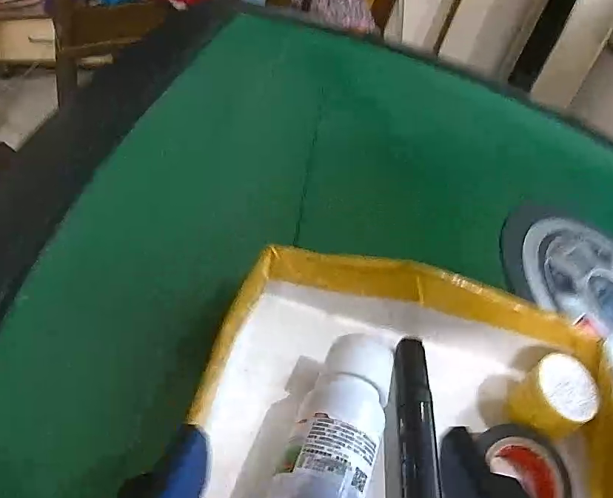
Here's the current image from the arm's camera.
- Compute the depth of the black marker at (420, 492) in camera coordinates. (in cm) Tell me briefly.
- Roughly 15.8 cm.
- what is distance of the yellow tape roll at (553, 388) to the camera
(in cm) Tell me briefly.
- Depth: 19.1 cm.
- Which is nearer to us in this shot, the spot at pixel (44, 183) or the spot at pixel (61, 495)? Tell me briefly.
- I'd say the spot at pixel (61, 495).
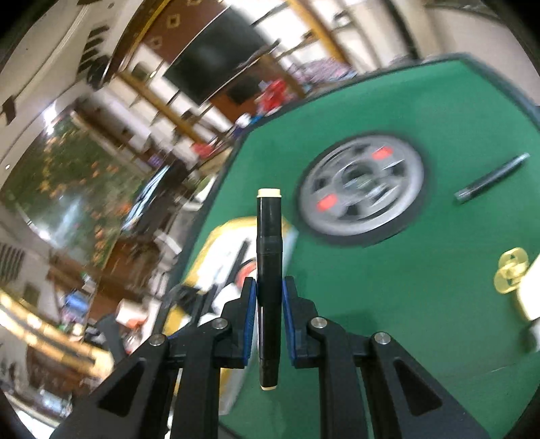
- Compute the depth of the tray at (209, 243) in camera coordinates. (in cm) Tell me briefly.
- Roughly 40.4 cm.
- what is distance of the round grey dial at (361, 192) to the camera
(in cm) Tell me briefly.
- Depth: 27.4 cm.
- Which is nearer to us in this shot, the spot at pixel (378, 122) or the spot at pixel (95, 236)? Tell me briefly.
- I'd say the spot at pixel (378, 122).
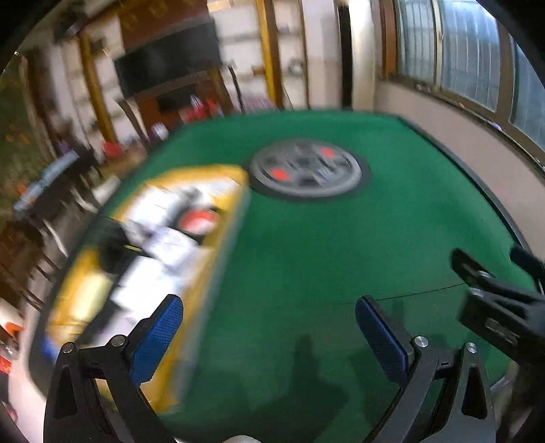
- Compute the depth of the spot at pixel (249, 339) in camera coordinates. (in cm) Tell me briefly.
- Roughly 16.2 cm.
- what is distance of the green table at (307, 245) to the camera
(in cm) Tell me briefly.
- Depth: 22.6 cm.
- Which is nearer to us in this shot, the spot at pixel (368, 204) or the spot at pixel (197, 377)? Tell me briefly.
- I'd say the spot at pixel (197, 377).
